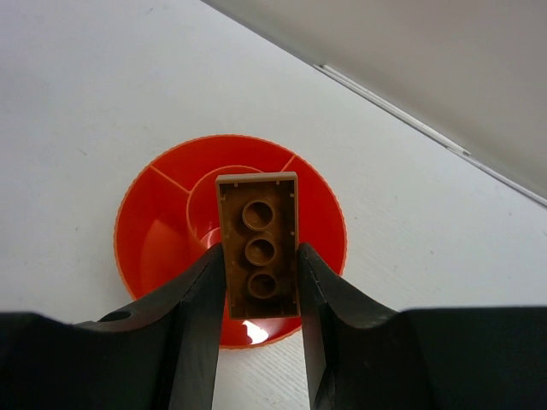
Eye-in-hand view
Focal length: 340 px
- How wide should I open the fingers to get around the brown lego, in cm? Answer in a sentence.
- The brown lego has a width of 3.2 centimeters.
